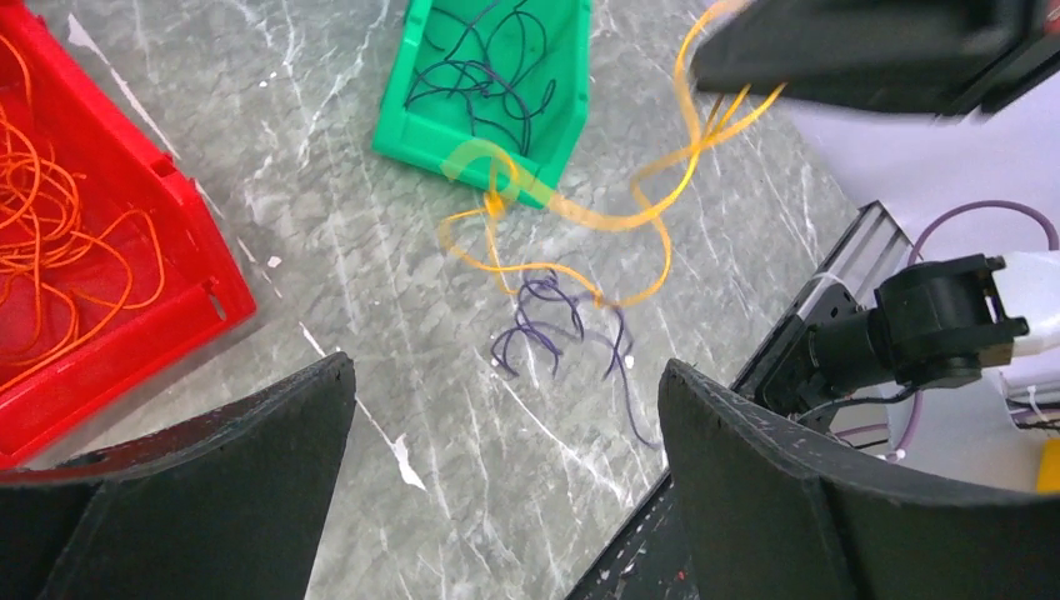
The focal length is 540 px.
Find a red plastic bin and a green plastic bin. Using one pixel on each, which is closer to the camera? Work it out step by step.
Red plastic bin: pixel (71, 119), depth ≈ 22.5 cm
Green plastic bin: pixel (495, 56), depth ≈ 43.4 cm
Depths: 22.5 < 43.4
Closer: red plastic bin
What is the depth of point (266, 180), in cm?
31.6
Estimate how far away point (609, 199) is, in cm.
44.6
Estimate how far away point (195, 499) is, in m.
0.077
